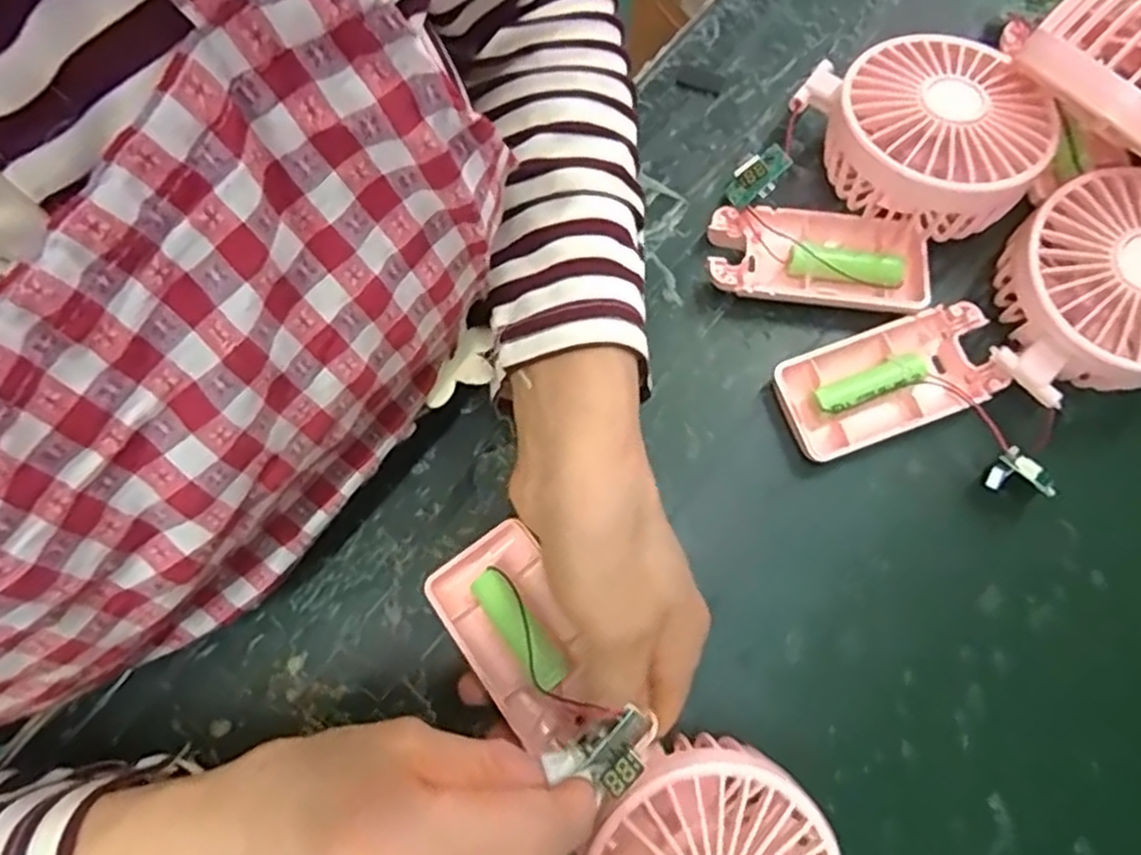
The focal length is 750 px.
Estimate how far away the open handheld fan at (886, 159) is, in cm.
32.4
